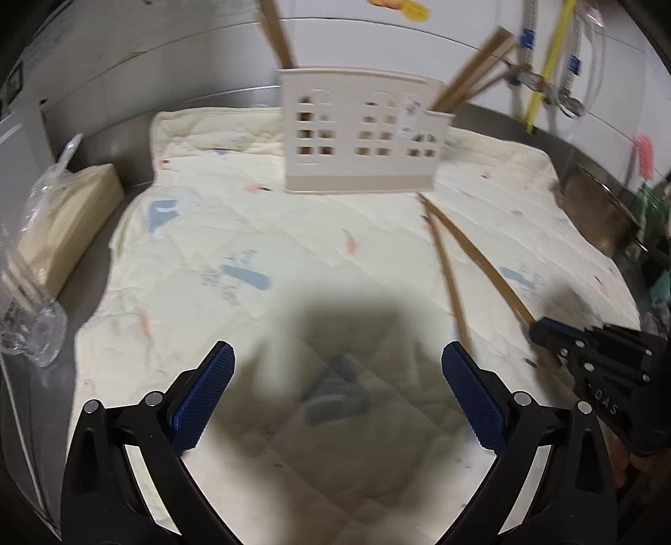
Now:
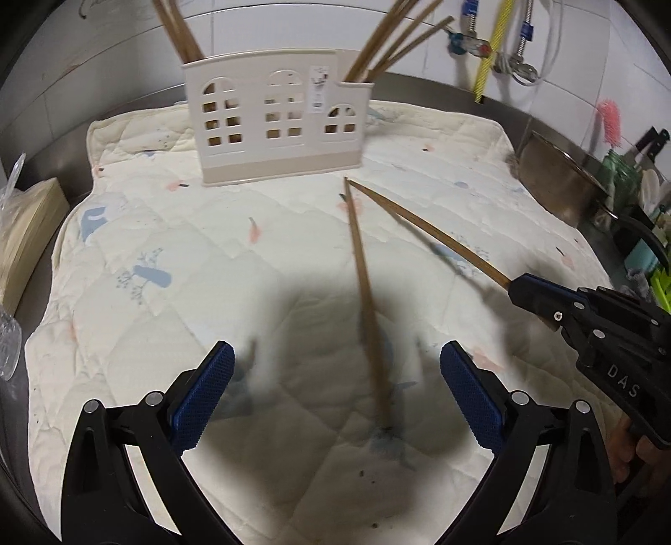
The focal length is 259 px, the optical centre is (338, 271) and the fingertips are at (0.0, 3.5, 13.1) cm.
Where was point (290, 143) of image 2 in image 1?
[378, 162]
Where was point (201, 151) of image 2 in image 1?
[289, 158]
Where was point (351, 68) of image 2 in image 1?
[438, 99]
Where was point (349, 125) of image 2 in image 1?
[430, 151]
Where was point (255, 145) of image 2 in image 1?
[345, 160]
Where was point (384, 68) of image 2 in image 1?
[463, 101]
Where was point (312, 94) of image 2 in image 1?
[403, 118]
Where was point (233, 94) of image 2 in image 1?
[329, 107]
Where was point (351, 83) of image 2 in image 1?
[436, 112]
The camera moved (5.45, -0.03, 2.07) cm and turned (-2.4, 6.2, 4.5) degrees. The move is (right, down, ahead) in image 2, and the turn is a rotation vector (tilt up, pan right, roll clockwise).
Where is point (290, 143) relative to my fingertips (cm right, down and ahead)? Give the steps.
Match in image 1: (378, 162)
Lens distortion: too large to triangulate
Depth ≈ 24.5 cm
Right of the camera ≈ -5.0 cm
Down from the camera ≈ -13.4 cm
Offset = (right, down, depth) - fingertips = (-5.0, -13.4, 24.5) - (0.0, 3.5, 13.1) = (-5.0, -16.9, 11.4) cm
If I closed now, would that point be between the fingertips? no
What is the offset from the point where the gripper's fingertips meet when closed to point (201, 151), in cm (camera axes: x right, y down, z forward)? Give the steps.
Match in image 1: (289, 158)
Lens distortion: too large to triangulate
Depth ≈ 22.3 cm
Right of the camera ≈ -14.3 cm
Down from the camera ≈ -12.5 cm
Offset = (right, down, depth) - fingertips = (-14.3, -12.5, 22.3) - (0.0, 3.5, 13.1) = (-14.3, -16.0, 9.2) cm
If I closed now, would that point be between the fingertips? no
